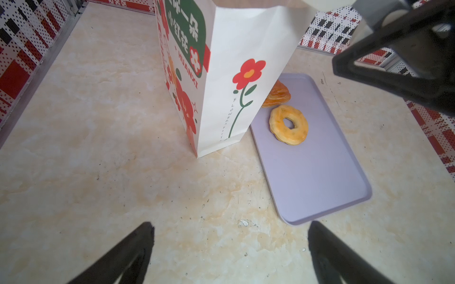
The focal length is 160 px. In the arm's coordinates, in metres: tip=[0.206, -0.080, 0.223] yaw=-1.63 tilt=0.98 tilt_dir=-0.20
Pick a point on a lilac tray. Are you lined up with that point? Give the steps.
Lilac tray: at (320, 172)
Going straight down, the gripper lands at: (202, 233)
Offset right in the image: about 0.271 m
Offset up in the image: about 0.120 m
Image right, in the arm's axes = (cos(yaw), sin(yaw)) = (cos(-1.63), sin(-1.63)) = (-0.059, -0.998)
Image up, in the arm's axes = (-sin(yaw), cos(yaw)) = (0.998, -0.059)
Move = offset right * image right + offset up * image up = 0.271 * (-0.059, -0.998) + 0.120 * (0.998, -0.059) = (0.104, -0.278) m
New position = tip + move = (0.206, -0.080) + (0.104, -0.278) = (0.310, -0.358) m
Length of the move = sqrt(0.104^2 + (-0.278)^2) = 0.297 m
Lined up (within 0.02 m)? 0.297 >= 0.02, so no
